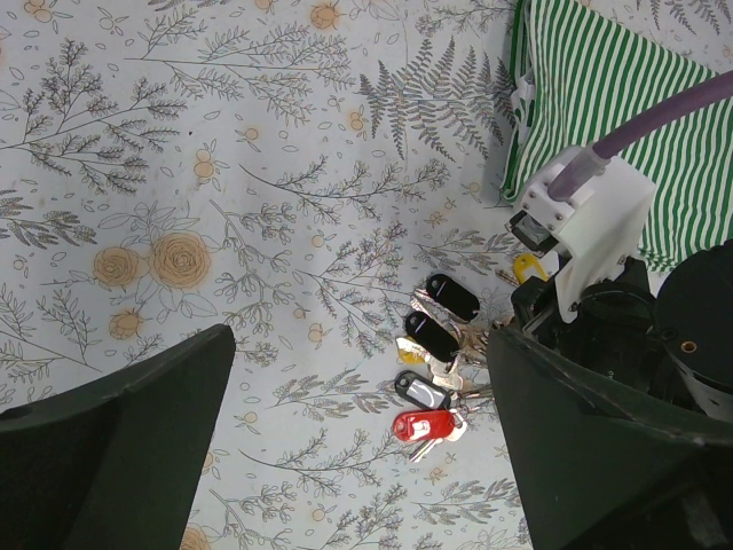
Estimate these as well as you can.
<question>More than 1.5 inches wide: is that true of the small red-tagged key @ (x=418, y=424)?</question>
<answer>nope</answer>
<question>the black-tagged key @ (x=441, y=287), width
Give it in inches.</question>
<answer>0.9 inches, roughly.</answer>
<question>From the image, estimate how long the black-tagged key @ (x=441, y=287) really is. Give it in inches.</question>
<answer>That's around 1.9 inches.</answer>
<question>Give me a length estimate for the small red-tagged key @ (x=418, y=424). Give it in inches.</question>
<answer>1.9 inches.</answer>
<question>Estimate the camera's range to the striped cloth. Give it in inches.</question>
<answer>Close to 14.8 inches.</answer>
